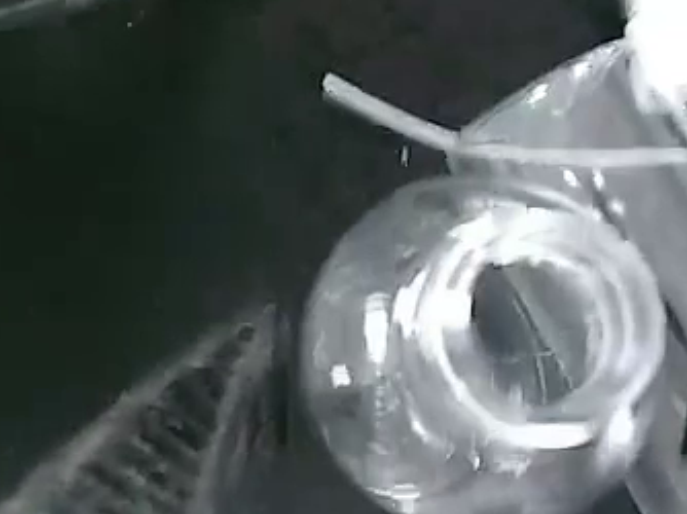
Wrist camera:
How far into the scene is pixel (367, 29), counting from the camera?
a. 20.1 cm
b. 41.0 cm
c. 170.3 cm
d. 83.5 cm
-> a
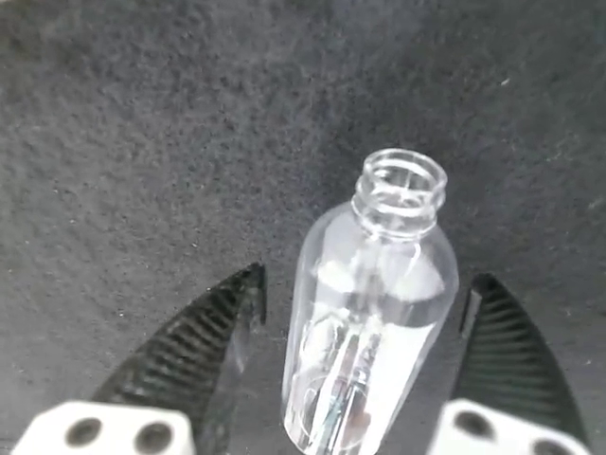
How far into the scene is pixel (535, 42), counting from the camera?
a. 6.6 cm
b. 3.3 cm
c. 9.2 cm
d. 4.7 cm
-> c
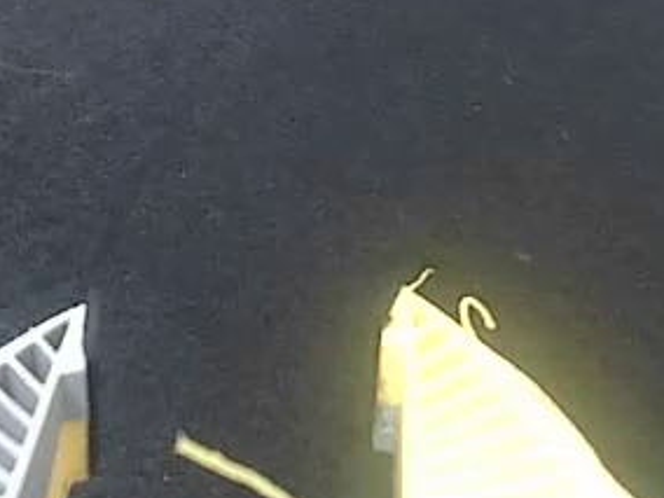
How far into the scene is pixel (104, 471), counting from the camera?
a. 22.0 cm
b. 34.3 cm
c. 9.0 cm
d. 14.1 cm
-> a
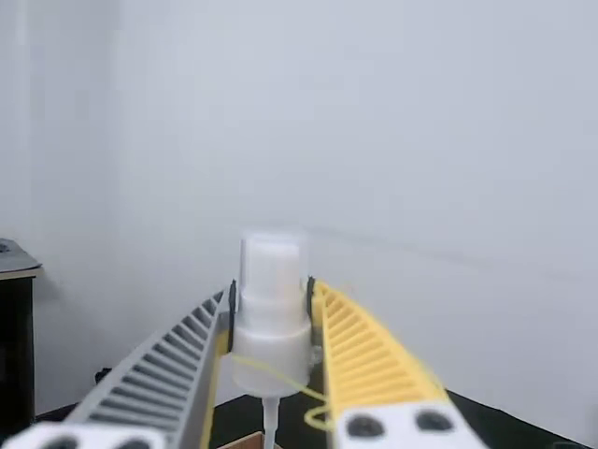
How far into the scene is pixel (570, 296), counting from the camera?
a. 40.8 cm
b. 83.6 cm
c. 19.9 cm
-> a
